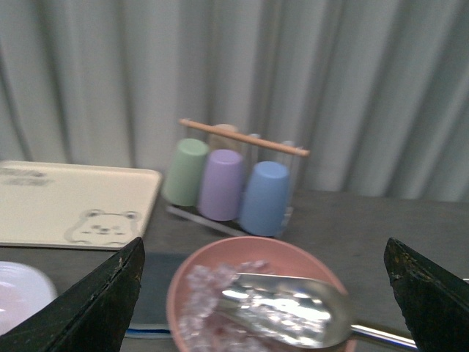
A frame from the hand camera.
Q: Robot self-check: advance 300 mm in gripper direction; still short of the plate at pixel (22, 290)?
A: No.
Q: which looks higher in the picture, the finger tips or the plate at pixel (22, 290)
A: In the picture, the finger tips appear higher than the plate at pixel (22, 290).
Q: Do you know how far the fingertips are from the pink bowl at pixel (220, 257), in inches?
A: I'd put it at 11.9 in.
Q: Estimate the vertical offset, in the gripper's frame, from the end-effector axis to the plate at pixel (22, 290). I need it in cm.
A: The gripper should go 25.0 cm down.
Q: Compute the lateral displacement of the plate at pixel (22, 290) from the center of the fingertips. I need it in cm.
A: Something like 29.1 cm to the left.
